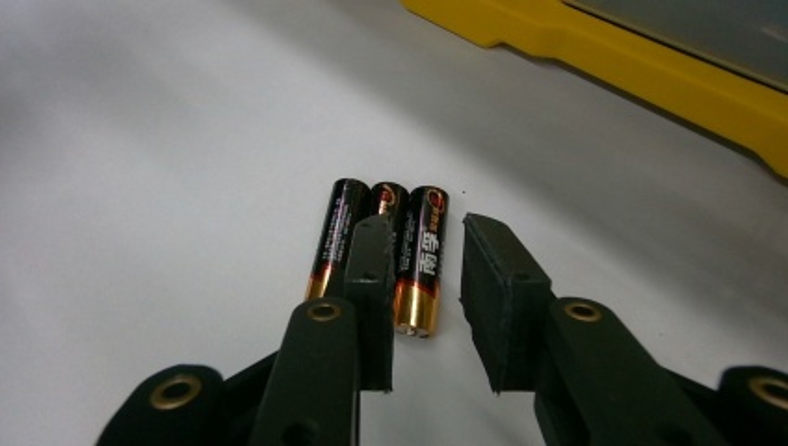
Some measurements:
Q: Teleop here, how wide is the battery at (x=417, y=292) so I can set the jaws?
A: 13 mm.
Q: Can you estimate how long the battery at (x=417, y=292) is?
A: 50 mm.
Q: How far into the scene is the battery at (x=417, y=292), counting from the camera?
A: 123 mm.
